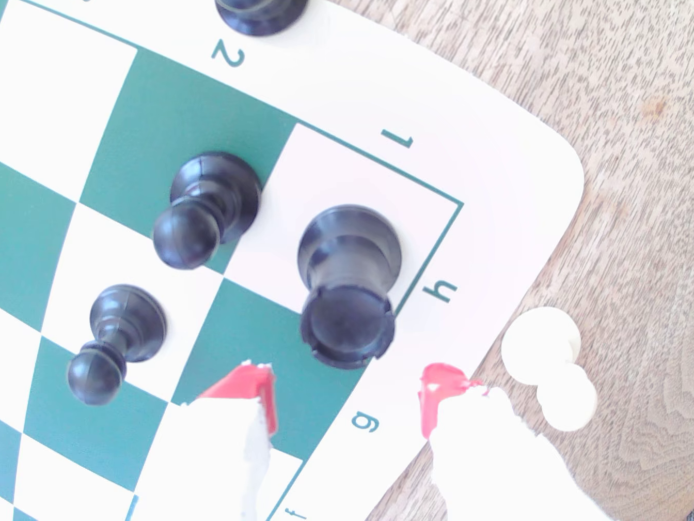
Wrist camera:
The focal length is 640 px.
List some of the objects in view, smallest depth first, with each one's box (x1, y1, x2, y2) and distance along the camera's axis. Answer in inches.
black chess pawn: [297, 205, 402, 369], 4.4 in
white chess pawn: [537, 363, 597, 432], 4.6 in
black chess pawn: [152, 151, 261, 269], 4.6 in
black chess pawn: [67, 285, 167, 405], 5.1 in
white chess pawn: [500, 307, 581, 385], 5.3 in

